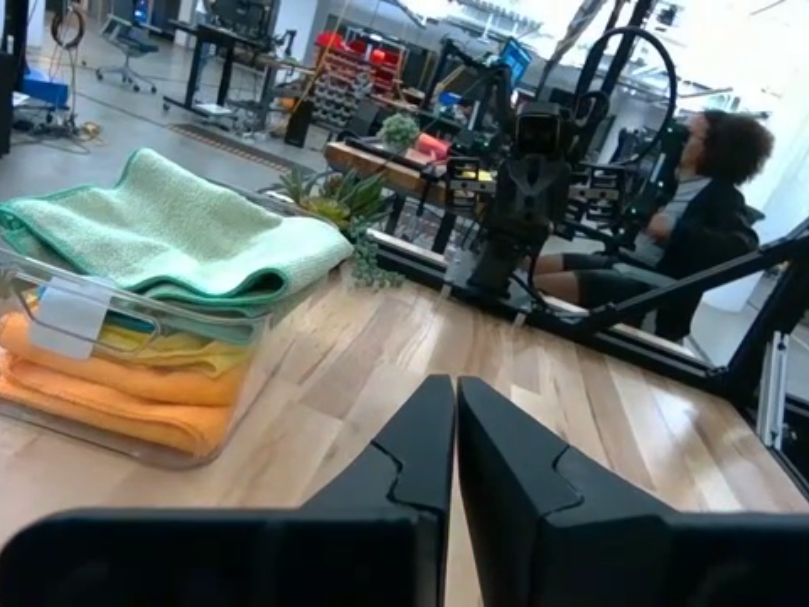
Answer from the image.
### width check, the white tag at (75, 302) vs 2 centimetres: is it wider
Yes or no?
yes

### How far away from the viewer does the orange towel at (182, 427) sit, in centimeters? Roughly is fine. Just the number.
32

